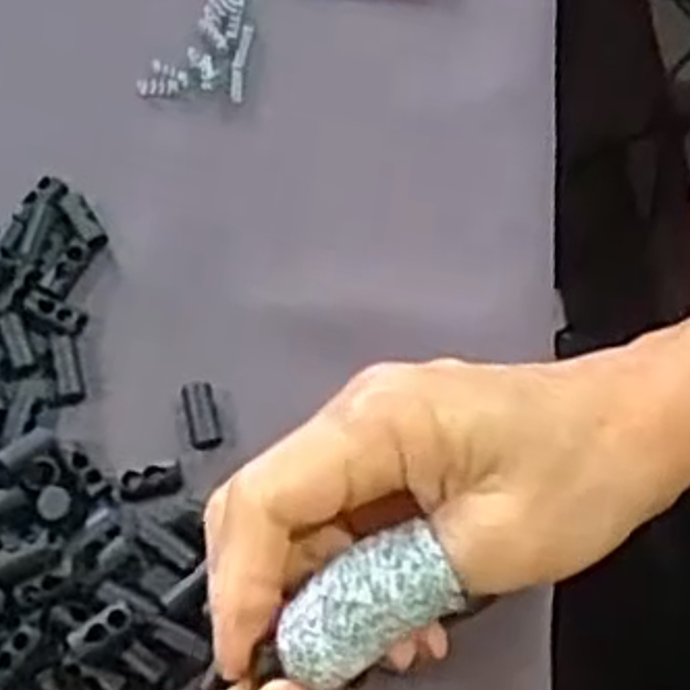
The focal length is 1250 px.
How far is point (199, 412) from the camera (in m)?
0.351
